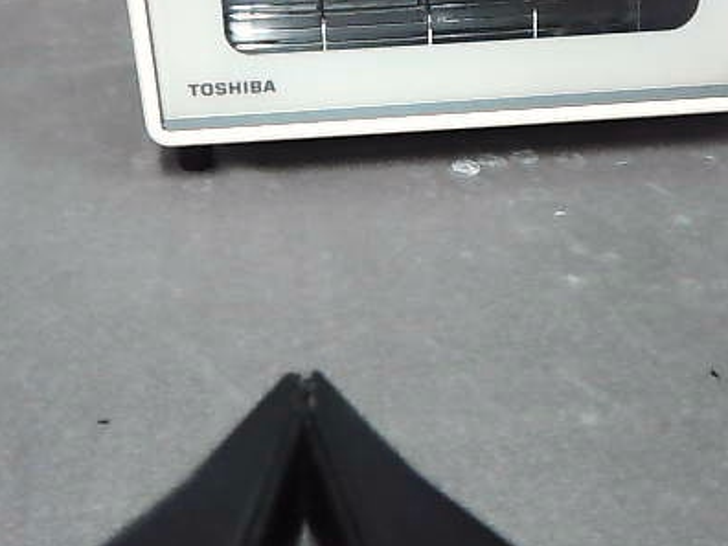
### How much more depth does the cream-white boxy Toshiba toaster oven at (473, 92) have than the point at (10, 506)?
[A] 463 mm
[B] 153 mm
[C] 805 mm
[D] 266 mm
[B]

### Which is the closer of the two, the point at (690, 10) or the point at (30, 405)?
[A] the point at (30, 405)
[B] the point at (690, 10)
[A]

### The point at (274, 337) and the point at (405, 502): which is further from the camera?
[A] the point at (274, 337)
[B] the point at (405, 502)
[A]

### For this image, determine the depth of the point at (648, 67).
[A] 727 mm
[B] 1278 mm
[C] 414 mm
[C]

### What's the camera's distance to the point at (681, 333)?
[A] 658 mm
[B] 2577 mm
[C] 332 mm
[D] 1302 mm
[C]

